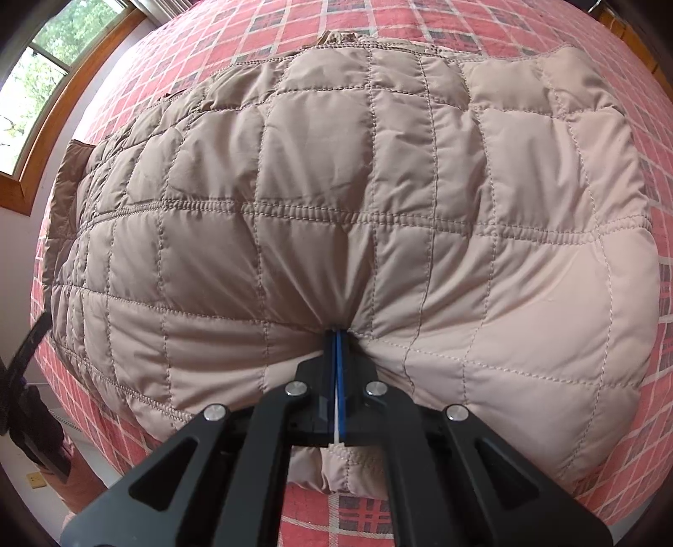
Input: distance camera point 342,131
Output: about 10.8 cm
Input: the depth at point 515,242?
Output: about 9.6 cm
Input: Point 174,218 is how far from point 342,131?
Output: about 9.3 cm
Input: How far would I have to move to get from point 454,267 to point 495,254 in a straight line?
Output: about 2.0 cm
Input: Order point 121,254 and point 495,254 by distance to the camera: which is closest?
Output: point 495,254
